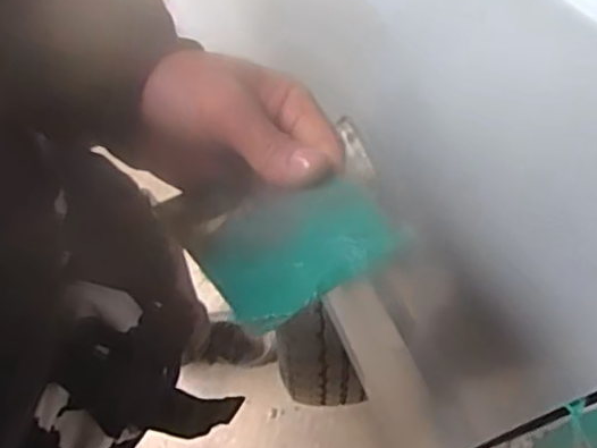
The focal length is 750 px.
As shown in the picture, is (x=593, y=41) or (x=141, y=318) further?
(x=141, y=318)

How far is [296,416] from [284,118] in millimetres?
1087

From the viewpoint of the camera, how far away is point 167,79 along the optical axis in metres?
0.343

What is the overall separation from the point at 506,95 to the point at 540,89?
0.028 m

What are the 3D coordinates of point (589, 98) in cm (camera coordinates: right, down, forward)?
(13.1, -5.7, 33.7)

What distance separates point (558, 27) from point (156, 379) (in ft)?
1.024

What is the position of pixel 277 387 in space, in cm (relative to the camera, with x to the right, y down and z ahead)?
(-3.8, 29.9, 136.5)

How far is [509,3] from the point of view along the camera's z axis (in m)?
0.379

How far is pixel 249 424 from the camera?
136.1cm

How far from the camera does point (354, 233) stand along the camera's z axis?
28.6 cm

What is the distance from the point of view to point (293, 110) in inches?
13.78

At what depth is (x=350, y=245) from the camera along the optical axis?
0.919 ft

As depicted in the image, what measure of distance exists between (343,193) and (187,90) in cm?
8.9

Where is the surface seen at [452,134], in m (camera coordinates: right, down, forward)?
(0.090, -0.053, 0.440)

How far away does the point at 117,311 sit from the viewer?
1.522 ft

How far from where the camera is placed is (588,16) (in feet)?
1.064

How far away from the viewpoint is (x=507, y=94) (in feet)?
1.290

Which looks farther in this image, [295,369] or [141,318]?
[295,369]

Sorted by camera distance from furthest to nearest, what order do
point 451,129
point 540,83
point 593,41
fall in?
point 451,129
point 540,83
point 593,41

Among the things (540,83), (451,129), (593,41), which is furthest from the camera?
(451,129)

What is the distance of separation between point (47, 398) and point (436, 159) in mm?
270

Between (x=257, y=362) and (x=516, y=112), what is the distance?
1.040 m

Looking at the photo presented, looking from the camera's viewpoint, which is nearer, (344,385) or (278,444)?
(344,385)
